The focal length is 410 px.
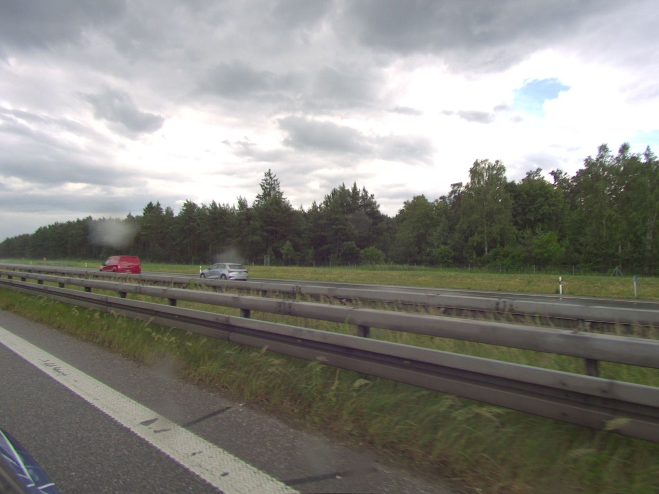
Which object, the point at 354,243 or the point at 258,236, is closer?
the point at 354,243

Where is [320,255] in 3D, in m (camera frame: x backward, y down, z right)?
(-71.91, 1.51, -1.59)

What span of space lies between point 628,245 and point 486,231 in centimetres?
1470

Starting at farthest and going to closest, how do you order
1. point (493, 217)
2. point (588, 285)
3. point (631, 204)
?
point (493, 217) > point (631, 204) > point (588, 285)

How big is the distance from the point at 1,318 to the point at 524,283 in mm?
33215

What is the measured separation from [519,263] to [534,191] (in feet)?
53.9

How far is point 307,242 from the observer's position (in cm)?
7320

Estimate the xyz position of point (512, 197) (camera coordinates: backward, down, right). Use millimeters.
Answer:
(-56817, -6666, 25683)

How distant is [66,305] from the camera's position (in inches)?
393

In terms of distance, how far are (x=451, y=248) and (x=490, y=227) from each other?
545cm

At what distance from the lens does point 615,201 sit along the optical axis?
44574 millimetres

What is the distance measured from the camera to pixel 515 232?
49.3m

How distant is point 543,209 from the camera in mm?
54395

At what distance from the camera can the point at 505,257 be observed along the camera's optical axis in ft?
154

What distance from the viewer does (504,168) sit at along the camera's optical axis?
5073cm

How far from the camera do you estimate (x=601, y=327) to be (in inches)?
188

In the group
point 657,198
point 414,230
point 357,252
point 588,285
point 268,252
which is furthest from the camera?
point 268,252

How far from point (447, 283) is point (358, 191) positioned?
36.2 m

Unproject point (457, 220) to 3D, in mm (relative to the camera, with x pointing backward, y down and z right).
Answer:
(-62718, -3998, 19720)

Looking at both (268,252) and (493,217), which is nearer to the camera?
(493,217)

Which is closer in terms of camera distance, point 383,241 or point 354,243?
point 354,243

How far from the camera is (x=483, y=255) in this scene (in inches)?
2204

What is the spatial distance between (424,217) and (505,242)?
49.6 ft
